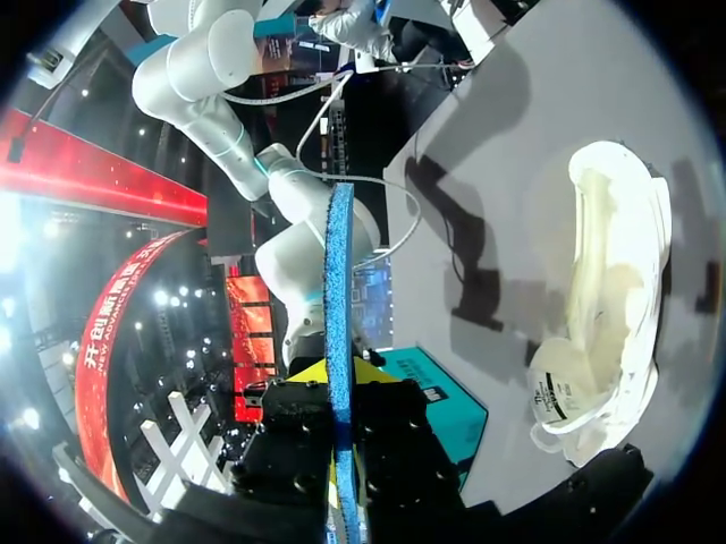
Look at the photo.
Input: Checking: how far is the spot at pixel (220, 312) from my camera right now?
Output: 5.480 meters.
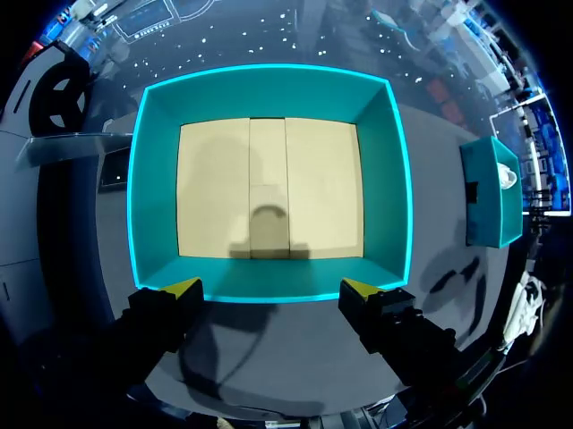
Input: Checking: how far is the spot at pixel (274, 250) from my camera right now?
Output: 0.332 meters.
